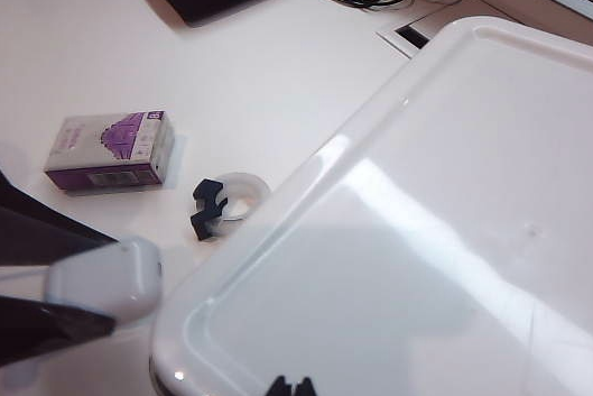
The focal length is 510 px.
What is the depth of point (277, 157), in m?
0.377
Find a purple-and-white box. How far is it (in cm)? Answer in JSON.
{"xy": [108, 150], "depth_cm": 35.4}
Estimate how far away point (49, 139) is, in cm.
41.0
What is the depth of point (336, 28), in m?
0.476
